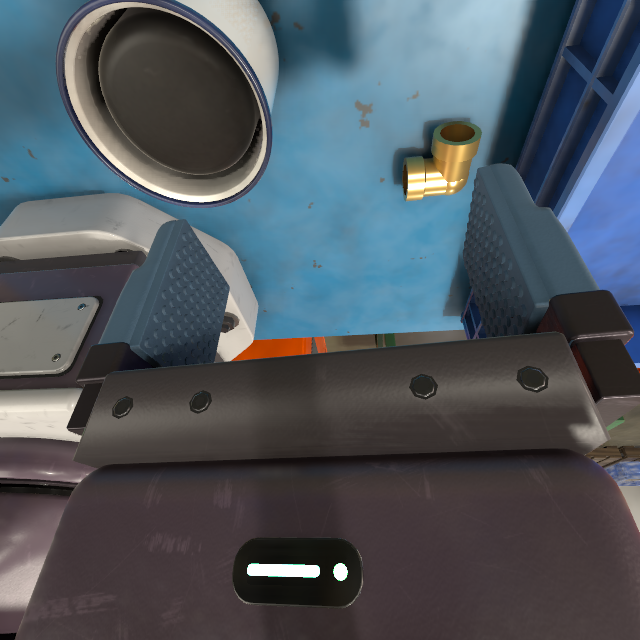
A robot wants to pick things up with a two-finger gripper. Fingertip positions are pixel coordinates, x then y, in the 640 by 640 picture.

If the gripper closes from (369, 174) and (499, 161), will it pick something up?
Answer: Yes

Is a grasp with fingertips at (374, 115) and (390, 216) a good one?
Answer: No

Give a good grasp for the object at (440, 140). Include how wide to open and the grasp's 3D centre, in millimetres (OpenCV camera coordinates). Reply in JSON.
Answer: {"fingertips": [[437, 93], [444, 202]], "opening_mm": 81, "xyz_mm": [83, -113, 240]}

